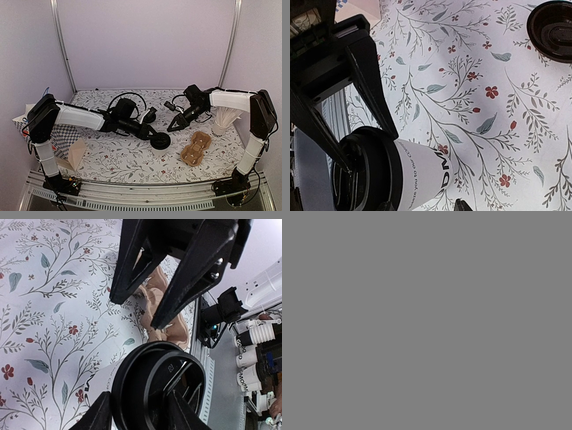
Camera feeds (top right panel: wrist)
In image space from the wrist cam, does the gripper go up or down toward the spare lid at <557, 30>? Up.
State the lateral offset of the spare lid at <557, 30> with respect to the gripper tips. Right: 6.5 inches.
